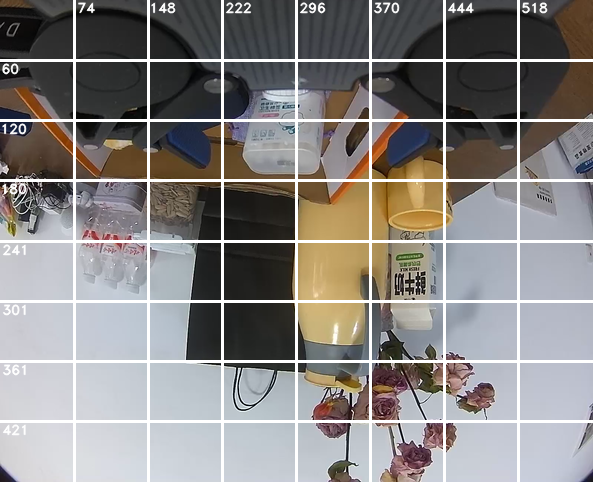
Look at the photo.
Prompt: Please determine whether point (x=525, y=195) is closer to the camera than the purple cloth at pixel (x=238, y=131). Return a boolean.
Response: False

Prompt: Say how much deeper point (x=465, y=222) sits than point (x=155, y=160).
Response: 0.365 m.

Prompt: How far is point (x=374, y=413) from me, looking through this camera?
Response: 0.344 m.

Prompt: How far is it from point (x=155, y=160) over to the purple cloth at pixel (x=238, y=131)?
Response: 0.121 m.

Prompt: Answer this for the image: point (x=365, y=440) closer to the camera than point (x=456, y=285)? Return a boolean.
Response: True

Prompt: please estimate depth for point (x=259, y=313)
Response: 0.468 m.

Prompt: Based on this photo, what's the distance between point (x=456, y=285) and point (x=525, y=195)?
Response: 0.503 m.

